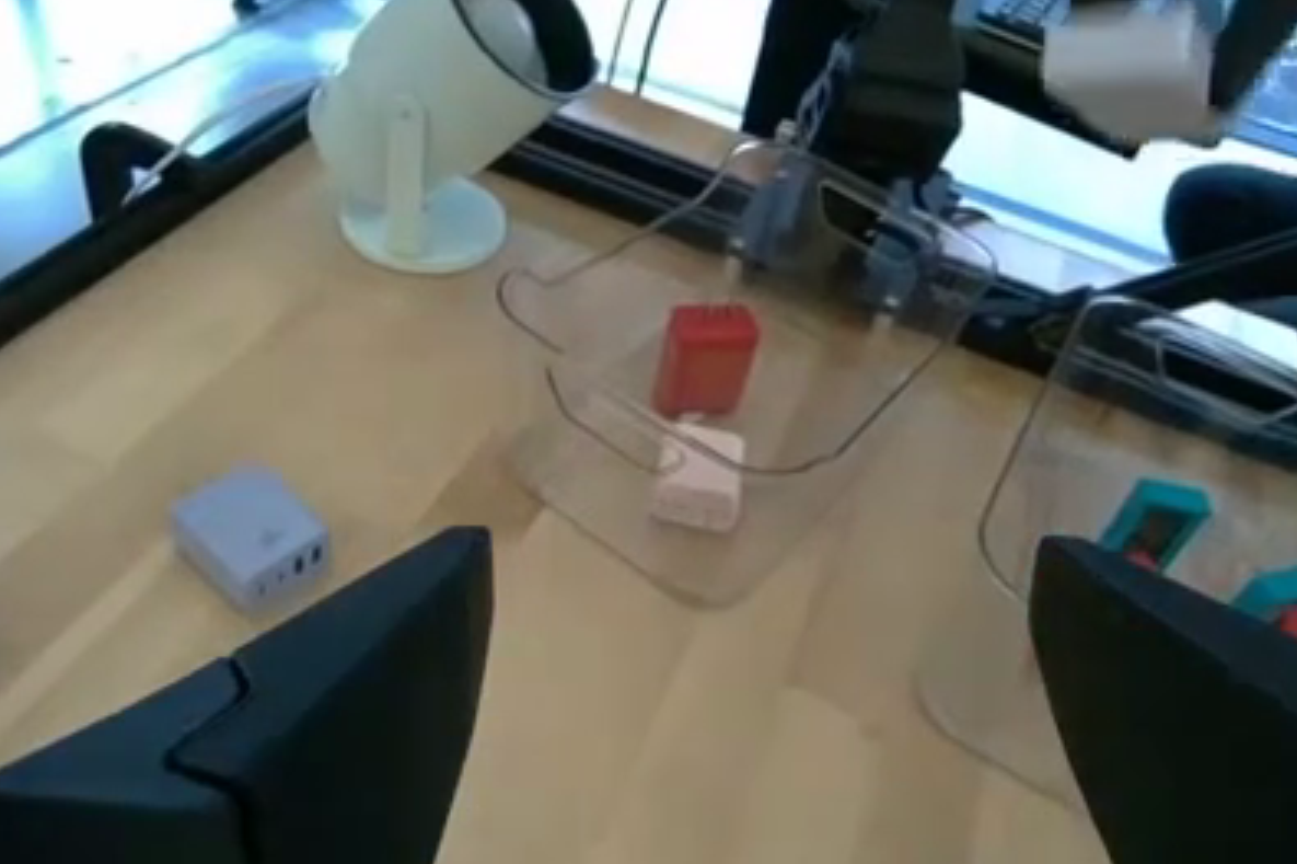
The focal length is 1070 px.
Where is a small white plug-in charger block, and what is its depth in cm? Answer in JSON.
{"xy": [251, 540], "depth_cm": 45.2}
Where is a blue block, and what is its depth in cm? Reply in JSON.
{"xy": [1164, 514], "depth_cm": 53.7}
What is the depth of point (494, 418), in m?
0.571
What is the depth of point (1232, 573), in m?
0.590
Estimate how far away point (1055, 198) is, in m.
2.642
